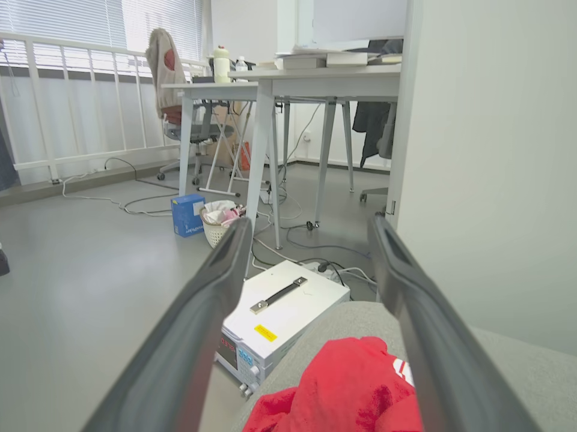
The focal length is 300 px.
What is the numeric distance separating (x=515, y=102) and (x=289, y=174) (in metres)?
2.59

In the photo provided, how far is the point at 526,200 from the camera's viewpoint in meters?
0.51

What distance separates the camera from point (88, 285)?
3.904ft

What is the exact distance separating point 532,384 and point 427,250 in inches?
13.99

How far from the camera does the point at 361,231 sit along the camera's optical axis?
1624mm

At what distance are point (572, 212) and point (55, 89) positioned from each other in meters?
2.86

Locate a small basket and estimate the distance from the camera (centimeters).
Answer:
(216, 218), 136.1 centimeters

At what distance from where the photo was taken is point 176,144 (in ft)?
10.02

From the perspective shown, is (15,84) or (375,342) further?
(15,84)

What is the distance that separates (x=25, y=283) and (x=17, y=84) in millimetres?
1505

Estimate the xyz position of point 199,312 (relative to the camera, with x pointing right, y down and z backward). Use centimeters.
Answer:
(-2.1, 2.3, -7.1)

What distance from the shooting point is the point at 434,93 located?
540 millimetres

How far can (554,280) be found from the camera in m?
0.52

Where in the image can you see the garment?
[346,389]

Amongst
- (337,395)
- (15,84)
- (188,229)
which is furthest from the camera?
(15,84)

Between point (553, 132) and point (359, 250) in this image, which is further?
point (359, 250)

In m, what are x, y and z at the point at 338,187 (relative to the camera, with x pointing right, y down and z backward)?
(0.424, -0.244, -2.457)

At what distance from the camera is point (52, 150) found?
2.19 m

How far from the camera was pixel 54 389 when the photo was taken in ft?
2.50
